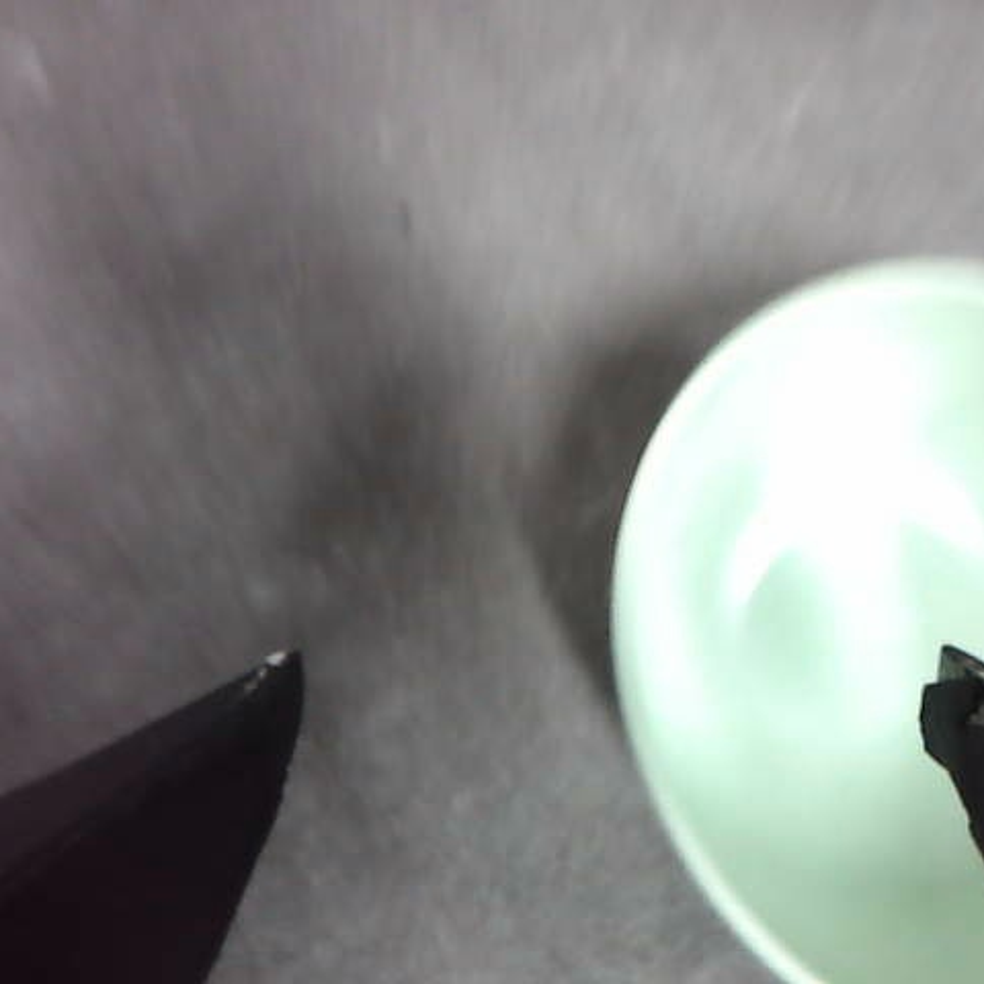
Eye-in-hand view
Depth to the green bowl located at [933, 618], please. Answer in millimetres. 237
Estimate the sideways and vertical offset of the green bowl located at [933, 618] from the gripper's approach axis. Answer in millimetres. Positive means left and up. (-80, -41)
